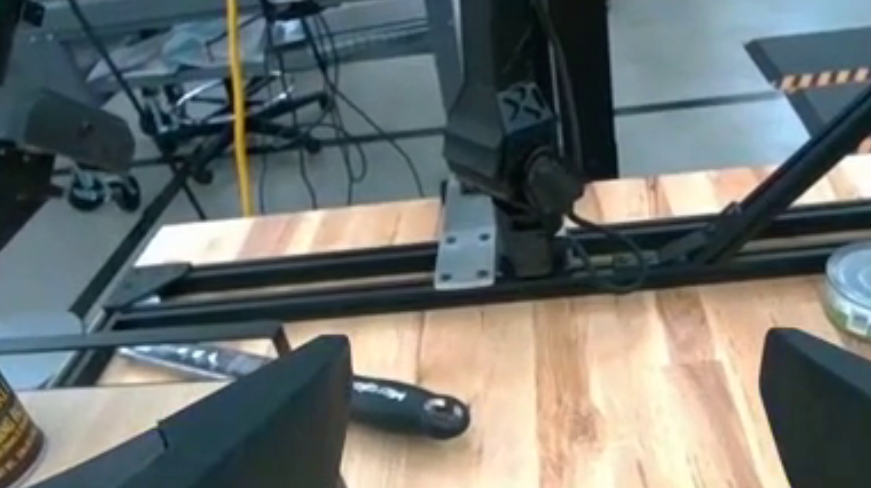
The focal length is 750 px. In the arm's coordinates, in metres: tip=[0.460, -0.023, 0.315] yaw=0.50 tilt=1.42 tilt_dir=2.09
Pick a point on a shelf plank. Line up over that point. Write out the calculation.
Shelf plank: at (60, 424)
Going straight down, the gripper lands: below the picture
Offset right in the picture ≈ -0.243 m
Offset up in the picture ≈ 0.179 m
Picture right, in the arm's axes = (cos(yaw), sin(yaw)) = (cos(0.50), sin(0.50)) = (0.878, 0.479)
Picture up, in the arm's axes = (-sin(yaw), cos(yaw)) = (-0.479, 0.878)
Move = offset right * picture right + offset up * picture up = -0.243 * (0.878, 0.479) + 0.179 * (-0.479, 0.878) = (-0.299, 0.041) m
Target = tip + move = (0.460, -0.023) + (-0.299, 0.041) = (0.161, 0.018) m
Length of the move = sqrt((-0.299)^2 + 0.041^2) = 0.302 m
Lined up before the move (within 0.02 m)? 0.302 >= 0.02, so no
